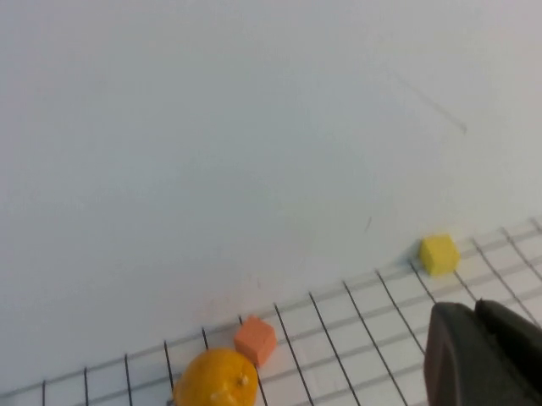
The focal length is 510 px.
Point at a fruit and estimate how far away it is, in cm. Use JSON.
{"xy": [216, 381], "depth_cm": 53.5}
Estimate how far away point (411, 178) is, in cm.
60.9
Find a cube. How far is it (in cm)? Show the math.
Location: (254, 336)
Endpoints: (239, 328), (272, 353)
Size in pixels = √((272 − 239)² + (353 − 328)²) = 41 px
Real size ≈ 5.1 cm
Distance from the camera = focal length × real size / size in pixels = 510 × 5.1 / 41 = 63.4 cm
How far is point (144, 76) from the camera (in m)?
0.415
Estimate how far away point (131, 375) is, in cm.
63.8
